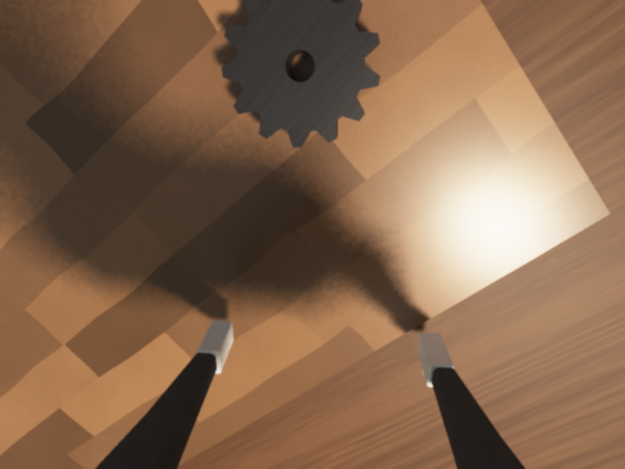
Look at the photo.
The camera is separated from the gear at (276, 56) by 0.110 m.
Between the spot at pixel (49, 111) and the gear at (276, 56), the distance is 0.082 m.
Depth-wise, of the spot at pixel (2, 19) and the spot at pixel (63, 233), the nearer is the spot at pixel (2, 19).
From the viewpoint of this photo, the spot at pixel (527, 264) is 0.140 m away.
The estimated depth of the spot at pixel (229, 128) from the camera is 0.130 m.
The estimated depth of the spot at pixel (520, 241) from the camera is 0.135 m.
